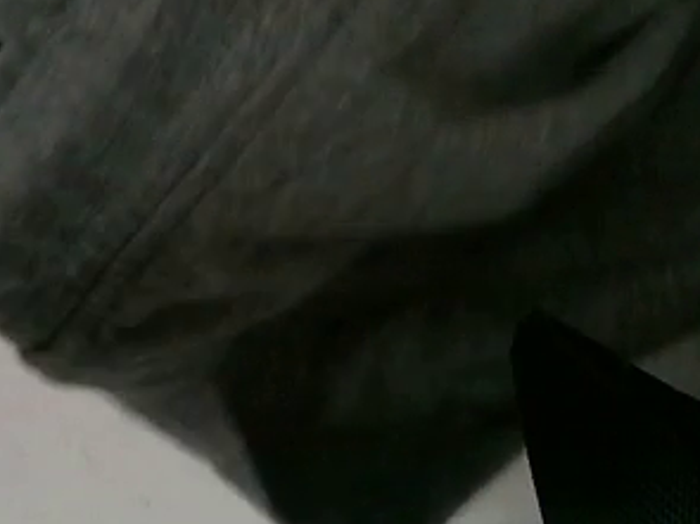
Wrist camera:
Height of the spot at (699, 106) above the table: 5.8 centimetres
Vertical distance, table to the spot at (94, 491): 0.0 centimetres
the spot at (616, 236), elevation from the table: 7.7 centimetres
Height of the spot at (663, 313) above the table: 8.8 centimetres
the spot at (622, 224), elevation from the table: 7.6 centimetres
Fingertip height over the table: 13.8 centimetres
